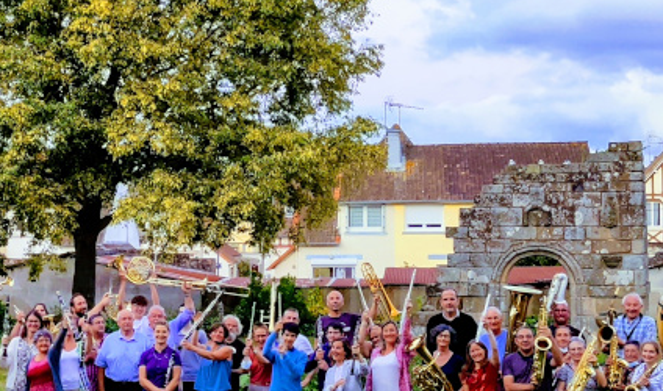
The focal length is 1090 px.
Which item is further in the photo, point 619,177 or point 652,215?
point 652,215

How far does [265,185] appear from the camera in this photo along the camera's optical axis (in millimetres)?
21836

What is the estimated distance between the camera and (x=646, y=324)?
1217 centimetres

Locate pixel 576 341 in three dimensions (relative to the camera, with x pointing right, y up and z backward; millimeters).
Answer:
(2513, -1502, -11173)

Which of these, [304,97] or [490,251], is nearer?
[490,251]

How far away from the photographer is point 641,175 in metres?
20.1

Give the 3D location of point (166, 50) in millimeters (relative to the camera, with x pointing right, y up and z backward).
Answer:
(-3308, 2899, -22042)

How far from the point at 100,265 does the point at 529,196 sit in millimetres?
18003

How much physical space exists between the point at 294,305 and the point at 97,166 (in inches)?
292

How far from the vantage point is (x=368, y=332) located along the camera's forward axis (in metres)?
12.8

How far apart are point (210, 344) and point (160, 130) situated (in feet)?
32.2

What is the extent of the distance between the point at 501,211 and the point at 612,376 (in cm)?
958

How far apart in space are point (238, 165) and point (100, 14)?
403cm

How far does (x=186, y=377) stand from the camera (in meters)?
12.9

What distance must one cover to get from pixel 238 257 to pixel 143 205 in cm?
3310

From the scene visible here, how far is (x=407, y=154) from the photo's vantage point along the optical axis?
48.2 m

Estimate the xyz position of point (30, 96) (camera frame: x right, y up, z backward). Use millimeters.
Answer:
(-5999, 1976, -21903)

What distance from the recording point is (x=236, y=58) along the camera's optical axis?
22.8 metres

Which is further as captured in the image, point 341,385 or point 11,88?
point 11,88

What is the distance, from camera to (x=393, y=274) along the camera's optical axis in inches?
1580

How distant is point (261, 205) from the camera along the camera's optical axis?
877 inches

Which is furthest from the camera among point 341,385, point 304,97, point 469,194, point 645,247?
point 469,194

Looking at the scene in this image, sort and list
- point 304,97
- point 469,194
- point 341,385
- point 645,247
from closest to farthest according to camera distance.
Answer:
point 341,385
point 645,247
point 304,97
point 469,194
